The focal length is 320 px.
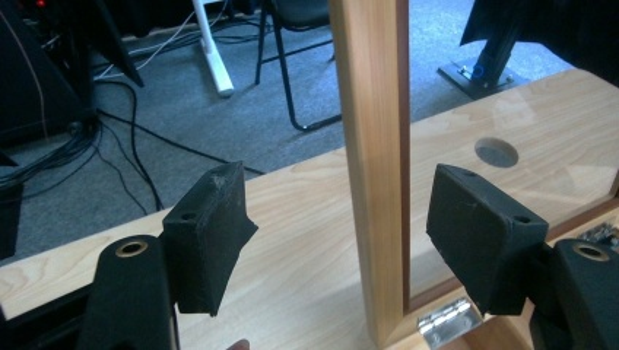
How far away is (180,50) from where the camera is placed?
1.616m

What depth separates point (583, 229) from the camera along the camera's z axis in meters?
0.224

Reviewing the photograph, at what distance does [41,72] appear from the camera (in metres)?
1.013

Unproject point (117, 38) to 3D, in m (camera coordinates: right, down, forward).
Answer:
(-0.676, -0.482, 1.106)

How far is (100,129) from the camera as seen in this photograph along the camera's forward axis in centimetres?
126.8

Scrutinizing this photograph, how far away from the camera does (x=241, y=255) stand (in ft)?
0.985

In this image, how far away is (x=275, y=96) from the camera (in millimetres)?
1368

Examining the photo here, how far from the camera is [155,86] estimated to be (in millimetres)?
1434

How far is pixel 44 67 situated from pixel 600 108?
1397 millimetres

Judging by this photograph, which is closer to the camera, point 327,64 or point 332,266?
point 332,266

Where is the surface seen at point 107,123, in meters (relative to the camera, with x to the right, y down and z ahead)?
(-0.829, -0.214, 1.289)

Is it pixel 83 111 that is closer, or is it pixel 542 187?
pixel 542 187

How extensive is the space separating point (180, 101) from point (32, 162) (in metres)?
0.564

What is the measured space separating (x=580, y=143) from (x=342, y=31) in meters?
0.425

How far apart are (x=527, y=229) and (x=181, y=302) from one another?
0.080m

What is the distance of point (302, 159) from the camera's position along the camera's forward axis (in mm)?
1148

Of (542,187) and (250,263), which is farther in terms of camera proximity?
(542,187)

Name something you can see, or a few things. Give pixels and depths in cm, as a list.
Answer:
- metal hinge (446, 321): 19.1 cm
